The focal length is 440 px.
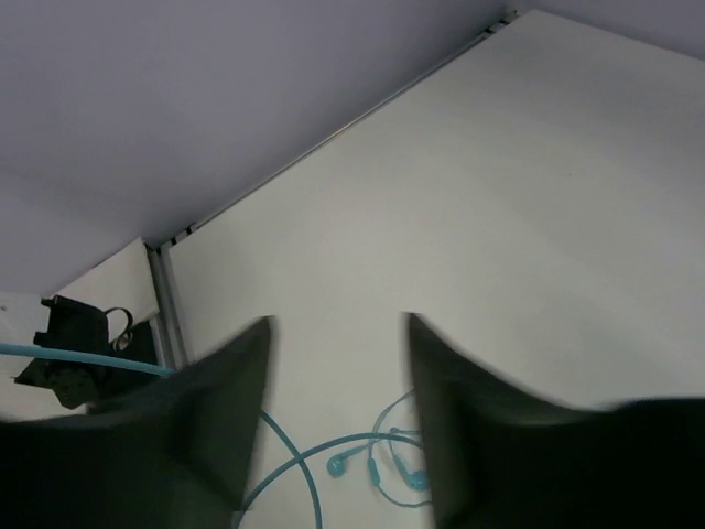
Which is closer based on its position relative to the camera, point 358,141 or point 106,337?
point 106,337

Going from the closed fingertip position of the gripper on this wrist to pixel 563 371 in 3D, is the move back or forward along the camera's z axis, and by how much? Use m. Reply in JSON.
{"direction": "forward", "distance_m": 0.213}

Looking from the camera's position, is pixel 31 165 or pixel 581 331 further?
pixel 31 165

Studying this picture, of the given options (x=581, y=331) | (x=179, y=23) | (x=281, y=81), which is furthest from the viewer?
(x=281, y=81)

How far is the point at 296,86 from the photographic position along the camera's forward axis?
0.672 meters

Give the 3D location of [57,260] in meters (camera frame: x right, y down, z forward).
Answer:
(-0.470, -0.011, 0.682)

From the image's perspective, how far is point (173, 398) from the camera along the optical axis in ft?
0.260

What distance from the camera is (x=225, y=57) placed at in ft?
1.987

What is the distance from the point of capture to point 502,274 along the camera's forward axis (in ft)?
1.430

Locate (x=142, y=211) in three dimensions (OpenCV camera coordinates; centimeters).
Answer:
(-33.8, -9.0, 69.0)

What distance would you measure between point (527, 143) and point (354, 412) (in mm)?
373

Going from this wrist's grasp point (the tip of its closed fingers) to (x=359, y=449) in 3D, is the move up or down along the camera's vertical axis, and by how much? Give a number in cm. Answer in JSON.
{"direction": "down", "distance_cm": 14.3}

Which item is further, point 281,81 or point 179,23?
point 281,81

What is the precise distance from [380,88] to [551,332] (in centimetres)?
51.8

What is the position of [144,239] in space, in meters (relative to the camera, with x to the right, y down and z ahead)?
(-0.350, -0.046, 0.721)

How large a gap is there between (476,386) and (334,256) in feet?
1.487

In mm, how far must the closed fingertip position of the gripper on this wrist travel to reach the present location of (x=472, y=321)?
297

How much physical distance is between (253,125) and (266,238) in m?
0.204

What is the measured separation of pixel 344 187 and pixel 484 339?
0.297m

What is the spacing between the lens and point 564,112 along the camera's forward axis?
0.530 meters

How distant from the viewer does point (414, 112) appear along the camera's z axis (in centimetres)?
64.1

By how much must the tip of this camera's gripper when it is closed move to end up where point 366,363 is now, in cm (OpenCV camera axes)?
(1.7, 7.6, 28.7)

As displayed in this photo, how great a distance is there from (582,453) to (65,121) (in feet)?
2.302

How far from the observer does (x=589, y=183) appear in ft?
1.507

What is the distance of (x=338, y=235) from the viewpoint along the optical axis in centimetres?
55.2

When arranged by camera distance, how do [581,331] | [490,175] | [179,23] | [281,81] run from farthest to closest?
1. [281,81]
2. [179,23]
3. [490,175]
4. [581,331]

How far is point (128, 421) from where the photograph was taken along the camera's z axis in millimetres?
62
